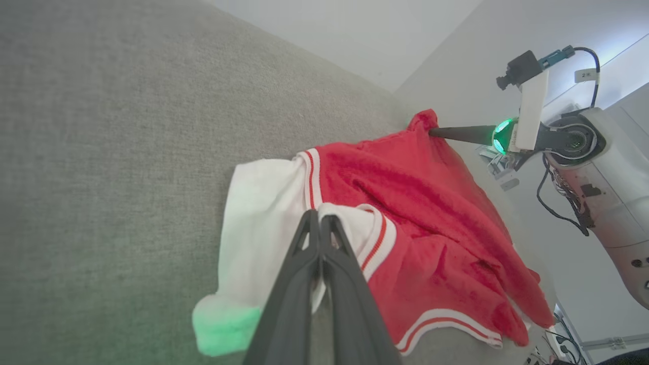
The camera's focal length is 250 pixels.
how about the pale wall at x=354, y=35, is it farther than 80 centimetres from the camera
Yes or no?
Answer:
No.
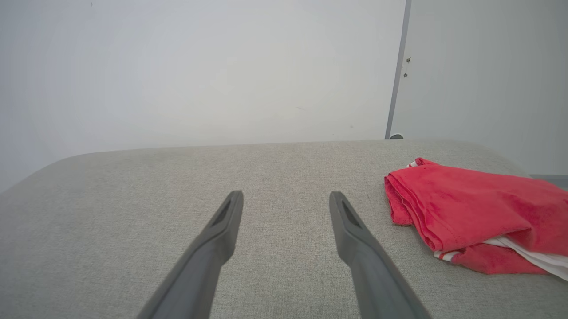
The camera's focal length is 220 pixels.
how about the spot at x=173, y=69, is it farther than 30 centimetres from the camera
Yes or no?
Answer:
Yes.
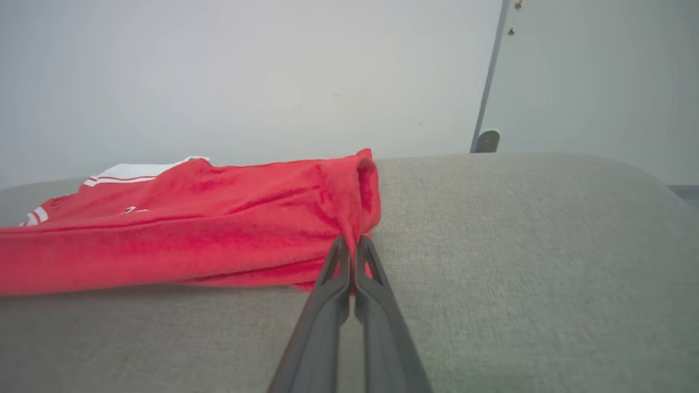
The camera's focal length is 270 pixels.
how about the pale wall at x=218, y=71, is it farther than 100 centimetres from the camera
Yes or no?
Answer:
No.
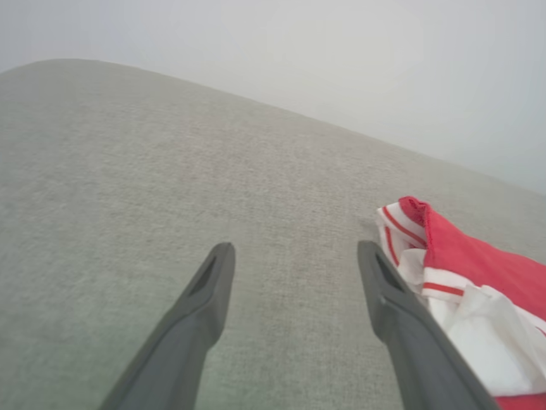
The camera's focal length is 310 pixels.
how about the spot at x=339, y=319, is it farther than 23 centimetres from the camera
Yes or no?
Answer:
No.
